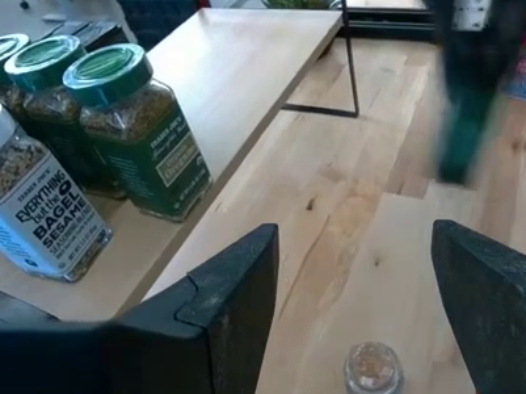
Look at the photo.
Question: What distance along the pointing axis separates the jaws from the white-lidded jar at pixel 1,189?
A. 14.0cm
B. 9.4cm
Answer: B.

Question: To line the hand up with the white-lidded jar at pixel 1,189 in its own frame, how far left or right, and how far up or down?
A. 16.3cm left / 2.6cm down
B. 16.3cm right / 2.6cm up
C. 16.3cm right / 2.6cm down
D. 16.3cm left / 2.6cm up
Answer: A.

